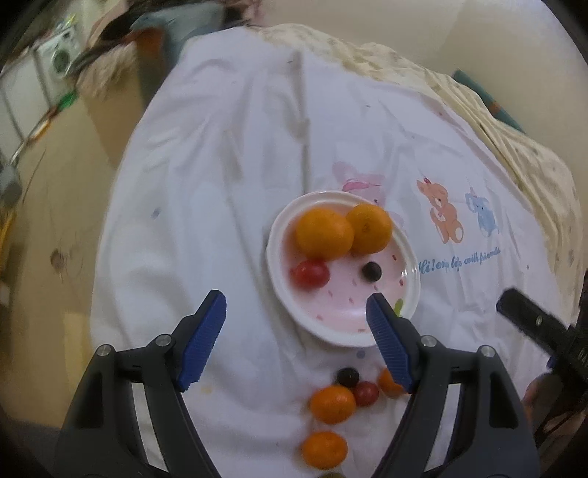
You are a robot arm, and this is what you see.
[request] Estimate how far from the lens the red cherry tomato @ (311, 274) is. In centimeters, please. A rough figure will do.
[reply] 23
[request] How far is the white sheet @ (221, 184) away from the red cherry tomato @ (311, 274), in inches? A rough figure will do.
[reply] 6
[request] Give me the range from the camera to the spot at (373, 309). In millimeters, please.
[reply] 102
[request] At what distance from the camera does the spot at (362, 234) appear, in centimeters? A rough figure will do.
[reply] 26
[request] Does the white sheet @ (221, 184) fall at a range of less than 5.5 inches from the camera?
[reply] no
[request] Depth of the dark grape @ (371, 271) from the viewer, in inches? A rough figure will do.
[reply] 10
